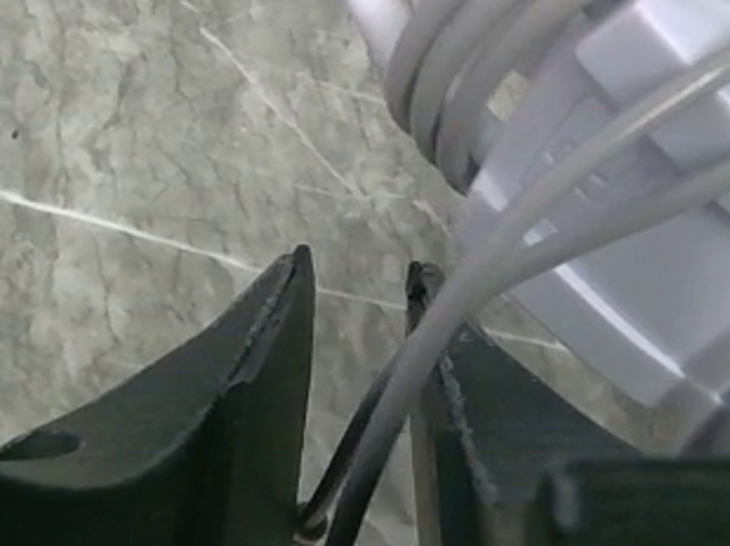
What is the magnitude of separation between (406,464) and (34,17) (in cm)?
21.4

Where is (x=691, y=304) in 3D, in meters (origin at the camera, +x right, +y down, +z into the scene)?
(0.033, 0.003, 0.093)

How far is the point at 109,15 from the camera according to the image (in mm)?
343

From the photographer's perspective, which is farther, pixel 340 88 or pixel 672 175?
pixel 340 88

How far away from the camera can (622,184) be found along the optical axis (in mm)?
92

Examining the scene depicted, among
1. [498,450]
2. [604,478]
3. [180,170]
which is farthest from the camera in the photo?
[180,170]

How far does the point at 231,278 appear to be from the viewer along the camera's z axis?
1.012ft

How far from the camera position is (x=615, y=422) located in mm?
295

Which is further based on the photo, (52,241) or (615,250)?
(52,241)

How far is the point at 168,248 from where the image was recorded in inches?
12.27

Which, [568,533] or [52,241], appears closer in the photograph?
[568,533]

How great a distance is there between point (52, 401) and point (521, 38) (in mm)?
240

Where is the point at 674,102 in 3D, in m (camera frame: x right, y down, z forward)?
(0.028, -0.016, 0.082)

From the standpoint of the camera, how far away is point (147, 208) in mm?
317

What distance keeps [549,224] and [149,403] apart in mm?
45

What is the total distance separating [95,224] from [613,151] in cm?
25.5

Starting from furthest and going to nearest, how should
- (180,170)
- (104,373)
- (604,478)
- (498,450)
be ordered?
(180,170) > (104,373) > (498,450) > (604,478)

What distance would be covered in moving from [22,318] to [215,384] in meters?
0.228

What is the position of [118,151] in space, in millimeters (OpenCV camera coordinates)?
(-86, -43, 324)

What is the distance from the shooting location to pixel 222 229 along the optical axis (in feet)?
1.032

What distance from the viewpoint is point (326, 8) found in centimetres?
34.7

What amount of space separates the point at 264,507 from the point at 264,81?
0.794 feet

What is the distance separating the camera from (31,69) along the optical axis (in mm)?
335
